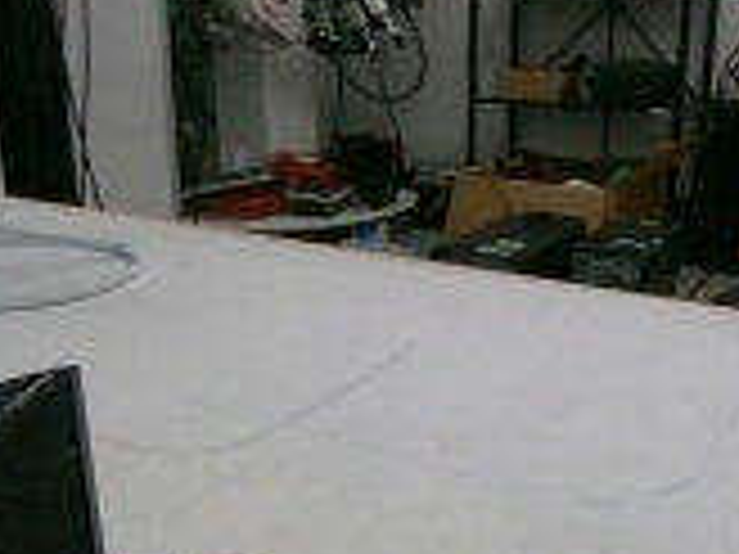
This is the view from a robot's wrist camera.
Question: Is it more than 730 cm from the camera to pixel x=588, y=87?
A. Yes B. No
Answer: B. No

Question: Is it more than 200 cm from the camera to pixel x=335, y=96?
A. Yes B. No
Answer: A. Yes

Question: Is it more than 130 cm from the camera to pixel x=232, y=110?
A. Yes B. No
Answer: A. Yes

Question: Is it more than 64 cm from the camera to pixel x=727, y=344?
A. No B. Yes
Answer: A. No

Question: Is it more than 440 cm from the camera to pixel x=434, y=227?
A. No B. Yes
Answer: A. No

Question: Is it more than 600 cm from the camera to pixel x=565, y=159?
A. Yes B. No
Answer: B. No

